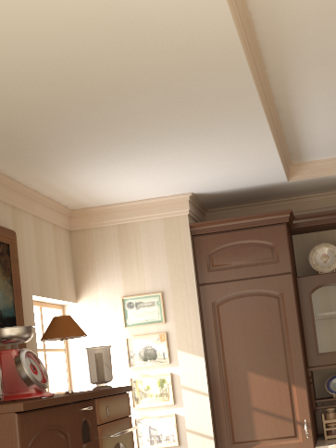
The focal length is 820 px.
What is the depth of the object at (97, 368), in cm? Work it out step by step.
Edge pixels: (97, 346), (102, 386)
True size ≈ 21.1 cm
Size in pixels = sqrt((102 - 97)^2 + (386 - 346)^2) = 40 px
Distance = focal length * true size / size in pixels = 820 * 21.1 / 40 = 432.6 cm
